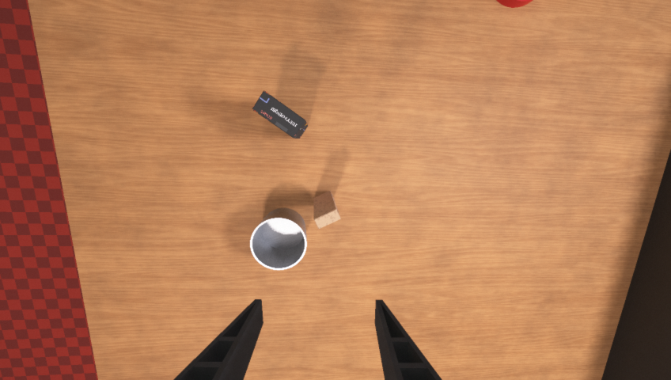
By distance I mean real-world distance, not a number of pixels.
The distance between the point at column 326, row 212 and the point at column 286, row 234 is 0.126 m.
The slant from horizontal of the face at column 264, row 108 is 0 deg.
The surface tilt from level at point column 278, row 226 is 0 deg.
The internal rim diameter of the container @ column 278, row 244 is 0.069 m.
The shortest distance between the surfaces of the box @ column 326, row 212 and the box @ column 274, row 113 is 0.089 m.
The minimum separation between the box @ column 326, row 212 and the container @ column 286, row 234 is 0.027 m.
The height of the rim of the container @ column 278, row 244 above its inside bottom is 0.053 m.
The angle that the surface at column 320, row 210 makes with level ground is 90 deg.
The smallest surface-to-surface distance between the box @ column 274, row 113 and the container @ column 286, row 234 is 0.103 m.
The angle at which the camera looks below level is 77 deg.
